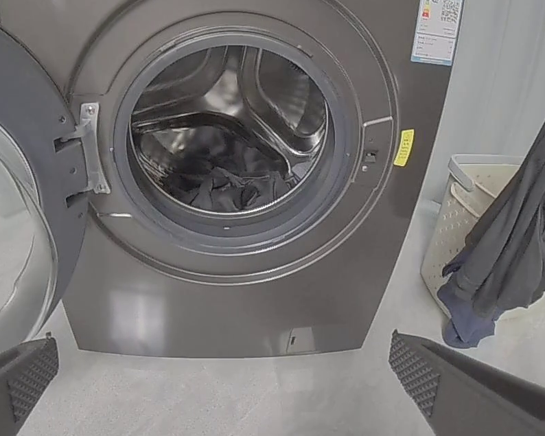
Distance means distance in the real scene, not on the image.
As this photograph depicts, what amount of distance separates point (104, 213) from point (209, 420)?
16.53 inches

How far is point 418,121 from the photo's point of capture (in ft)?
1.55

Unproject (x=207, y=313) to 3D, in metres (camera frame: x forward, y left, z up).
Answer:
(0.621, 0.111, -0.170)

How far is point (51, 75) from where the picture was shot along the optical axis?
358mm

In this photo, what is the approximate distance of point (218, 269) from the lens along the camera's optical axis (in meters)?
0.57

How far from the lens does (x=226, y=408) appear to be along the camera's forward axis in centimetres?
63.6

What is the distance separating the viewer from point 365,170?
1.667 ft

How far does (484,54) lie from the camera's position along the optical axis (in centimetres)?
99.1

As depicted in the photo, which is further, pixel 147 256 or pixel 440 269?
pixel 440 269

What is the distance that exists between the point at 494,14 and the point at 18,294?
1347mm

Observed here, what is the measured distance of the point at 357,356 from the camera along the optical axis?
2.515 ft

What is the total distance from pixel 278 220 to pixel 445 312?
576mm

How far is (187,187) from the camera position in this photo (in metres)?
0.76

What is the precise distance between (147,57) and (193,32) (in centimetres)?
6.3

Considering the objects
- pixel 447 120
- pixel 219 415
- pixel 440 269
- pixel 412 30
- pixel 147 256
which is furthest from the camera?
pixel 447 120

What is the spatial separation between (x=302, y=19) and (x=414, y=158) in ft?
0.84

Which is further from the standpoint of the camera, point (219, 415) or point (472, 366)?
point (219, 415)

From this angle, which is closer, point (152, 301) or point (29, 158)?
point (29, 158)

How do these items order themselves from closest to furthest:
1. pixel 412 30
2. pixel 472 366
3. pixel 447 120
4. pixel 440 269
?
pixel 472 366
pixel 412 30
pixel 440 269
pixel 447 120

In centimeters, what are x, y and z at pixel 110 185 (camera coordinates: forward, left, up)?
(46.2, 22.6, 4.2)

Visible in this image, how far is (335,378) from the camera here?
0.72 meters

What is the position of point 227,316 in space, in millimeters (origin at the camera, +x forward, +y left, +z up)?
(633, 77, -178)

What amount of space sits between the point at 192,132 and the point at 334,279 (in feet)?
1.41
